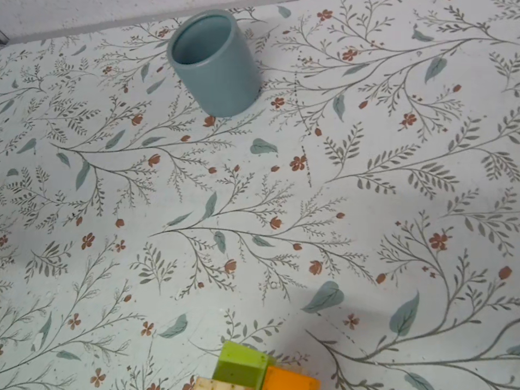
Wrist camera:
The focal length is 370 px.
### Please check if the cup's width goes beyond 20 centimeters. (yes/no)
no

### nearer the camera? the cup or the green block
green block

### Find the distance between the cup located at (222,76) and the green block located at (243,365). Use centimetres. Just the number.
25

